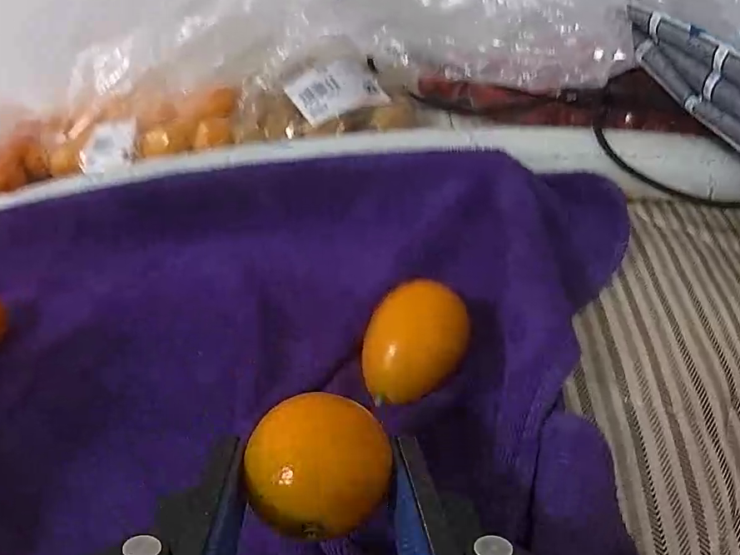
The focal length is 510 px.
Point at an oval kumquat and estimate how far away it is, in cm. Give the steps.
Location: (414, 342)
Edges: (370, 319), (455, 370)
Apparent span = sqrt((455 - 370)**2 + (370 - 319)**2) = 99 px
True span ~ 3.2 cm
Depth = focal length * true span / apparent span = 510 * 3.2 / 99 = 16.5 cm
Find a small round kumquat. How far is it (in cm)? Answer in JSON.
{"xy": [318, 475], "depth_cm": 9.9}
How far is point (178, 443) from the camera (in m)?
0.174
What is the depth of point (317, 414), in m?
0.108
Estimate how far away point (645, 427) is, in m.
0.145
